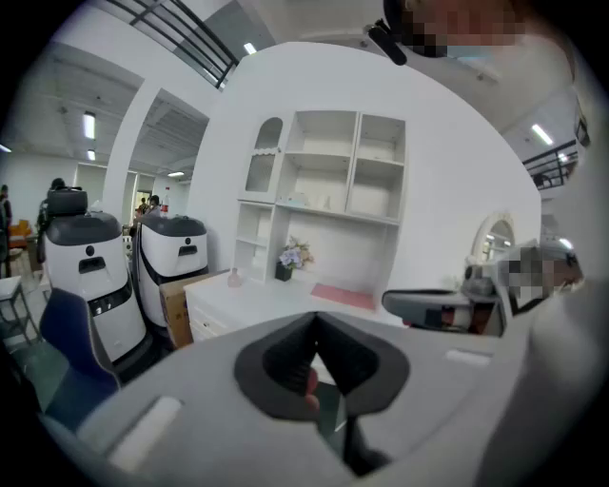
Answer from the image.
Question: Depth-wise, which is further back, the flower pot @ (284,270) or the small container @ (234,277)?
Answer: The flower pot.

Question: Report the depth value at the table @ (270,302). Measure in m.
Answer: Approximately 0.680m.

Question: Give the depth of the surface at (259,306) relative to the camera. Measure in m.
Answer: Close to 0.632m.

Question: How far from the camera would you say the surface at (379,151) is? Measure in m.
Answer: I'd say 0.837m.

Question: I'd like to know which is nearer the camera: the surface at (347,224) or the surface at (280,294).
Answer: Pretty sure it's the surface at (280,294).

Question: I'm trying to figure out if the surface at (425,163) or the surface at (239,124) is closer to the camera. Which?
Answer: Going with the surface at (425,163).

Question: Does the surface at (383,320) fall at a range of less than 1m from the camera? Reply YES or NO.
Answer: YES

